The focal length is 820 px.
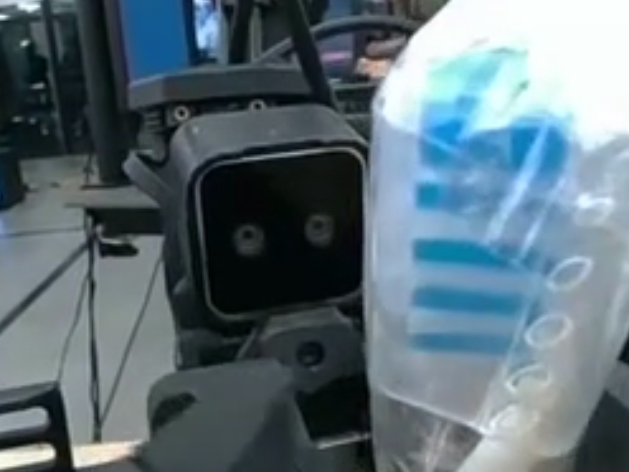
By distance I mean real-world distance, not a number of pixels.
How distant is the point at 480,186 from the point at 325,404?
124 mm

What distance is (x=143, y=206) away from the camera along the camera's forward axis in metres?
1.15

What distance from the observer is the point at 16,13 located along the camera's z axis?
5.61 meters

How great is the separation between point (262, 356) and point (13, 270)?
4.82m

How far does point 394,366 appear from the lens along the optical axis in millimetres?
90

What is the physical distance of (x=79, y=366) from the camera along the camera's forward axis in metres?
3.20

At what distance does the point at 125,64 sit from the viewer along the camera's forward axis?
108.8cm

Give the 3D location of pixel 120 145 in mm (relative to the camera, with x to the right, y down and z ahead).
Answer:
(-274, -128, 1183)

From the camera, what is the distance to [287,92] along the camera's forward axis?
10.43 inches

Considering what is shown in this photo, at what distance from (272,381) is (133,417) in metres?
2.76

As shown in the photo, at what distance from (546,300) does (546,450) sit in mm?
18

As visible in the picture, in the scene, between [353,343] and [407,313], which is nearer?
[407,313]

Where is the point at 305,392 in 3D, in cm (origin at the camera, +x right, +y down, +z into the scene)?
(-0.2, 3.8, 19.8)

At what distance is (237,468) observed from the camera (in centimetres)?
7.4

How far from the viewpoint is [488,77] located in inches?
3.29

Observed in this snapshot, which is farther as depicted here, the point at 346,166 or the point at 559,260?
the point at 346,166

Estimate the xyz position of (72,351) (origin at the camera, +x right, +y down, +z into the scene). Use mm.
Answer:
(-974, 467, 3361)

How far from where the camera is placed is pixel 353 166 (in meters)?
0.21

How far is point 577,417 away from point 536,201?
0.96 inches
